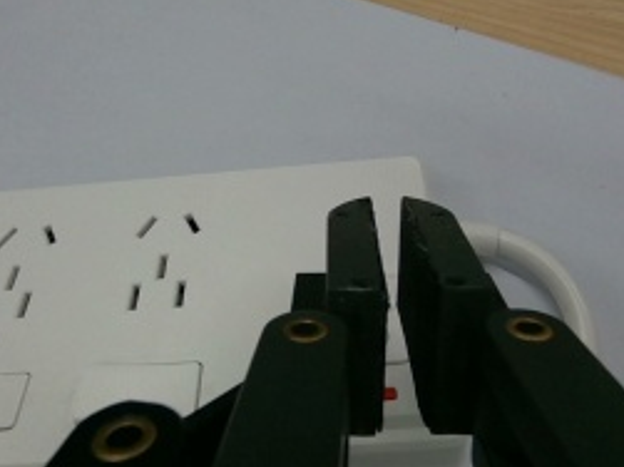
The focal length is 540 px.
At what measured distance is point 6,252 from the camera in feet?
0.535

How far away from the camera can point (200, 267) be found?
15.1cm

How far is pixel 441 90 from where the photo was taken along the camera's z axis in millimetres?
215

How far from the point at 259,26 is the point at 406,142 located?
0.342 feet

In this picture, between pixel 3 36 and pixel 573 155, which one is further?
pixel 3 36

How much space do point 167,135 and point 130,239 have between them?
7.2cm

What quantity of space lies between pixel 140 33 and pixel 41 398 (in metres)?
0.189

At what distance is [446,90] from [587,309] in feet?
0.345

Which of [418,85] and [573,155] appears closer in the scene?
[573,155]

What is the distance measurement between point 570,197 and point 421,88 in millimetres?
75

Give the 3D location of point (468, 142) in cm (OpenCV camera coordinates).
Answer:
(5.8, -3.4, 19.7)

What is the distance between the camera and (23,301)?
0.500 feet

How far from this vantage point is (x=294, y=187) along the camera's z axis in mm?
163

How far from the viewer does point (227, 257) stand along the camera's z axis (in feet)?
0.498

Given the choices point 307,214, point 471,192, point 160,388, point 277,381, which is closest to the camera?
point 277,381

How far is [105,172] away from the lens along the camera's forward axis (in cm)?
21.1

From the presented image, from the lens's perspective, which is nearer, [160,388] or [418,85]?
[160,388]

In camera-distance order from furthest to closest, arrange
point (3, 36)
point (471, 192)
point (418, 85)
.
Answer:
point (3, 36) → point (418, 85) → point (471, 192)

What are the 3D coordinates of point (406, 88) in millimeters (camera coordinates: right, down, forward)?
(39, -60, 218)

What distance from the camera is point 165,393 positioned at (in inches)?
5.16

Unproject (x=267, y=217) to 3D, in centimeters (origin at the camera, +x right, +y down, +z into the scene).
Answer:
(-1.3, -0.5, 15.8)

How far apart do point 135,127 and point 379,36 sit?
114 mm

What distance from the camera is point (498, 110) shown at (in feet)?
0.670
